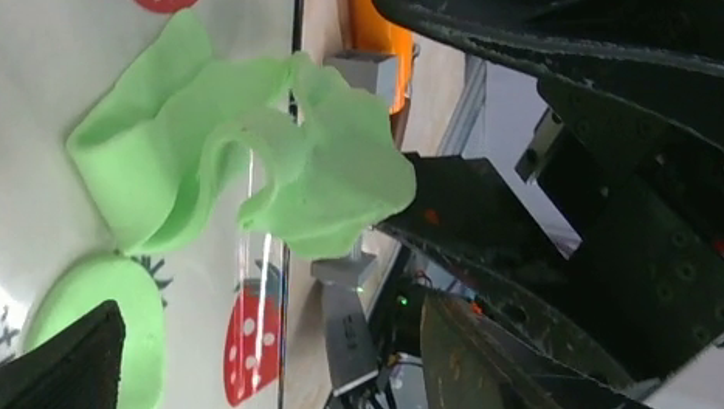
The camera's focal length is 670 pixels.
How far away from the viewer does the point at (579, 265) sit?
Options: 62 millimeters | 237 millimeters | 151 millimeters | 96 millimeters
237 millimeters
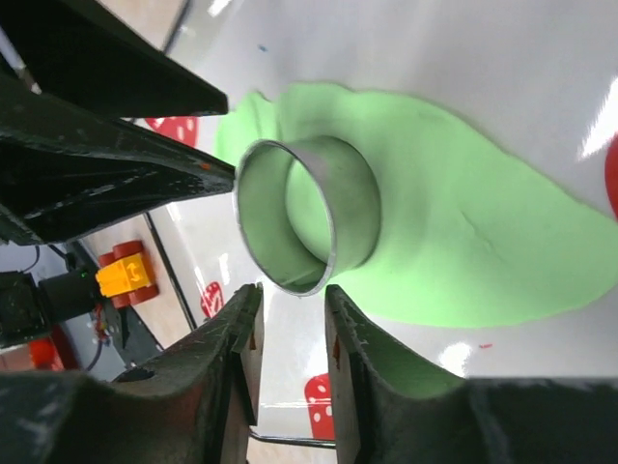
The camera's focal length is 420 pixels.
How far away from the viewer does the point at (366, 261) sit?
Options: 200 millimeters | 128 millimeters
200 millimeters
